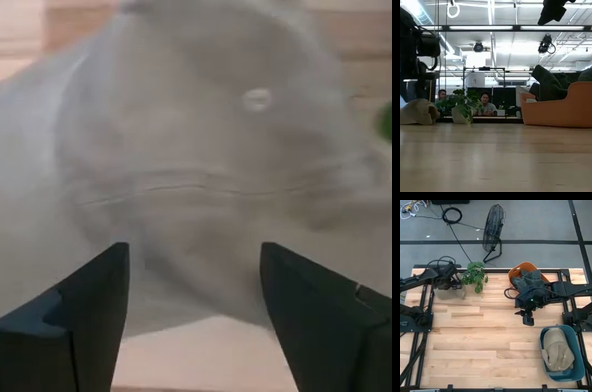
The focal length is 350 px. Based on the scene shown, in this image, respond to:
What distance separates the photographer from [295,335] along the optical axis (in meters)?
0.086

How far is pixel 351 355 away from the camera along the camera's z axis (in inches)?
2.58

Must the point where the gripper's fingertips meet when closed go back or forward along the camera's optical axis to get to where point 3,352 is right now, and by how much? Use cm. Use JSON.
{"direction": "back", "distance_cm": 7.3}

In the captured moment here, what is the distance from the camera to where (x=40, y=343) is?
47 millimetres

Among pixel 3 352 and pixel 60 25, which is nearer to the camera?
pixel 3 352

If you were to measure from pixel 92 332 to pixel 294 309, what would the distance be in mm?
47

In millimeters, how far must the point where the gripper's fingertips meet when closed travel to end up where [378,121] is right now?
138

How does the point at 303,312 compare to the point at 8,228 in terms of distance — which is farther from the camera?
the point at 8,228

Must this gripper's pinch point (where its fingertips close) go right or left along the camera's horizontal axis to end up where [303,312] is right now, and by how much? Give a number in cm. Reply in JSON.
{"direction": "right", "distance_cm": 2.4}

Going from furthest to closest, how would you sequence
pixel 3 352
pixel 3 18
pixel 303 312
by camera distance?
pixel 3 18 > pixel 303 312 > pixel 3 352

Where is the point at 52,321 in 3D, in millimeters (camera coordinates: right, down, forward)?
(-25, 22, 59)

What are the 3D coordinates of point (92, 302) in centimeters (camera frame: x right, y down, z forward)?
(-2.1, 2.1, 6.8)

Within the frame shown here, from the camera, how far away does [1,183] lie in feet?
0.447

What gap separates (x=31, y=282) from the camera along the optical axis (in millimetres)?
138

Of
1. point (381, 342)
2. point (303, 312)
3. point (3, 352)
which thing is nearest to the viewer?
point (3, 352)

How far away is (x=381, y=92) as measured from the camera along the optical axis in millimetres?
193

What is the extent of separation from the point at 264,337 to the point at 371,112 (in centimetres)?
13.1

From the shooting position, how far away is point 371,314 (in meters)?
0.065

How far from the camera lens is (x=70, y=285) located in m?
0.074

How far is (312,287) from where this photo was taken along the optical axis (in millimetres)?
77

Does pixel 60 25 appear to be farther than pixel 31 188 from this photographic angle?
Yes

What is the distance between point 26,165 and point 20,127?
0.016 metres

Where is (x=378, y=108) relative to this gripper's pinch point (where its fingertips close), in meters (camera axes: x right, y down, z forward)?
(0.094, -0.066, 0.083)

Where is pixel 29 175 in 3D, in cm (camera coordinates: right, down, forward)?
(-6.7, -0.8, 13.7)

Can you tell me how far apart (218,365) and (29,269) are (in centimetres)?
11.1

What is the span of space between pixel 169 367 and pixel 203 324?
29 mm

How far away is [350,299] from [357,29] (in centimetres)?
17.0
